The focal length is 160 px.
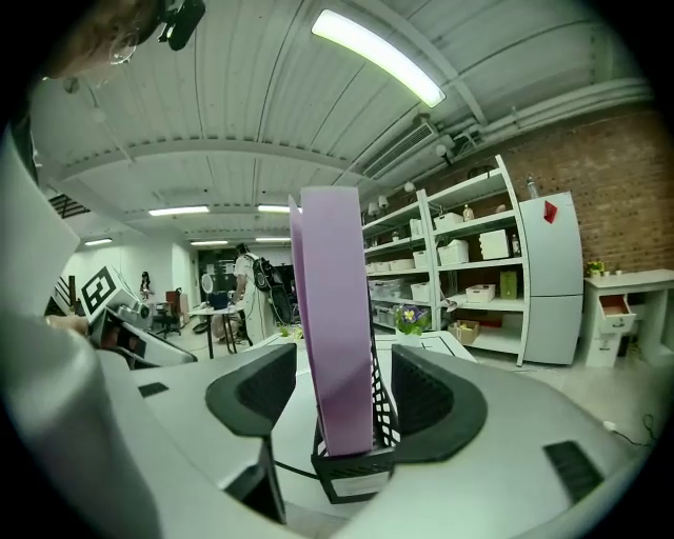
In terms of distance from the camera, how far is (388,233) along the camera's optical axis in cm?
327.5

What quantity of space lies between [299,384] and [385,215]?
9.267 feet

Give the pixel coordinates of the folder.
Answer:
[335, 327]

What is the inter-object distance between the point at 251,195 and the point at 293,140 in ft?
5.97

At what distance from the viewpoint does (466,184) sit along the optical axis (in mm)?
1318

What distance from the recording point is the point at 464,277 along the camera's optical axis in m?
1.94

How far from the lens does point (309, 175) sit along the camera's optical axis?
2766 millimetres

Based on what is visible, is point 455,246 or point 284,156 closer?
point 455,246

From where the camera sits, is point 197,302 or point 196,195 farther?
point 197,302

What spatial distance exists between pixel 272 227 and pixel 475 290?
5.56 metres

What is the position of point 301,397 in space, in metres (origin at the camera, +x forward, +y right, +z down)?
(0.314, -0.086, 0.310)

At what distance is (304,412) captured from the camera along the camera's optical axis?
264 millimetres

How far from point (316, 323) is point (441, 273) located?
2.67m

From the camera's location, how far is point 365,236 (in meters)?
3.66

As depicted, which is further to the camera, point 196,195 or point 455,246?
point 196,195

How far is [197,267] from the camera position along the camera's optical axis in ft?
16.15

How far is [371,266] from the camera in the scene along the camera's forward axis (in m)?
2.77

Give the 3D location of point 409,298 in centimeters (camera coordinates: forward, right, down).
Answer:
(223.5, 105.8, 45.8)
